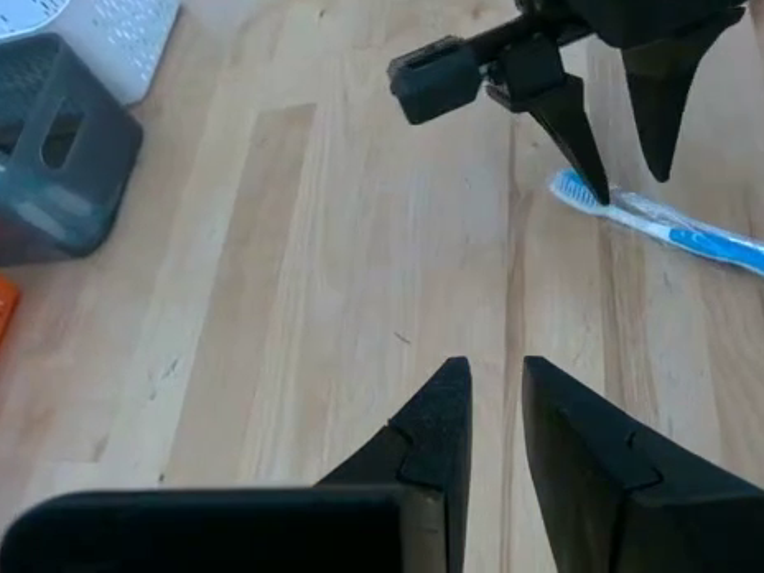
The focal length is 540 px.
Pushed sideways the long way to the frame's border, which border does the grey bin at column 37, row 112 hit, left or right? Right.
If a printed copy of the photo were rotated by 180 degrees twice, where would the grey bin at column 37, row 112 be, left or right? Left.
